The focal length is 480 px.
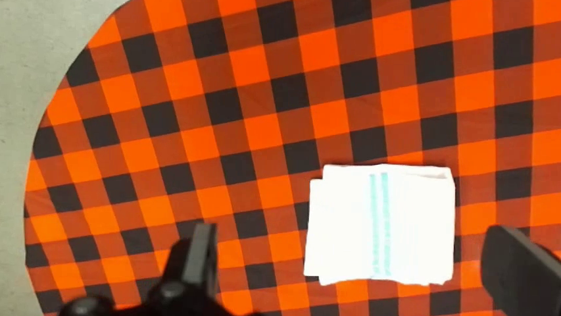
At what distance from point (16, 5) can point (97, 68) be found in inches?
36.12

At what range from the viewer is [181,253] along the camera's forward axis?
0.457 feet

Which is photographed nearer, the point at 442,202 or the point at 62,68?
the point at 442,202

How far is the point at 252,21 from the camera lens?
0.551 meters

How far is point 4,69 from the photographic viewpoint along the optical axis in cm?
136.3

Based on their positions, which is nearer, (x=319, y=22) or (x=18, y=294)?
(x=319, y=22)

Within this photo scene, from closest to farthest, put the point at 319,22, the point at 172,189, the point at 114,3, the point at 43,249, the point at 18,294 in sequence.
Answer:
the point at 319,22
the point at 172,189
the point at 43,249
the point at 114,3
the point at 18,294

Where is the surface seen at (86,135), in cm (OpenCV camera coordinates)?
(-25.1, -2.9, 61.5)

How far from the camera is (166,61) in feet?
1.884

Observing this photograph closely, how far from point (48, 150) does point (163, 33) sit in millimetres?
226

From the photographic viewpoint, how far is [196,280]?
0.395 ft

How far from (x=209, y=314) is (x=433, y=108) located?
19.91 inches

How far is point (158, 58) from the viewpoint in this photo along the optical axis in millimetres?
574

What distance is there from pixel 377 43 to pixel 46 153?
44.2 centimetres

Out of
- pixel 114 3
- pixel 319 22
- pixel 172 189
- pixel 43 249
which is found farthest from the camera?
pixel 114 3

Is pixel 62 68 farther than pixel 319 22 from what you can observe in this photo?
Yes

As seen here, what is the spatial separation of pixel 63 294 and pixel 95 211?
0.158 m

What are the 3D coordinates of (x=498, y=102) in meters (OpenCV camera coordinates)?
(0.242, -0.061, 0.557)

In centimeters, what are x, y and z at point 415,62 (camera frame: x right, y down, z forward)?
(14.9, -10.4, 55.0)

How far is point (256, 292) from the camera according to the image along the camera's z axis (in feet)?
2.191

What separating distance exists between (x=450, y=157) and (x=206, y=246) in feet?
1.632

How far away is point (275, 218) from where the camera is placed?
62.8 cm

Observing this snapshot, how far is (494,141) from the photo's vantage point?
0.572 m
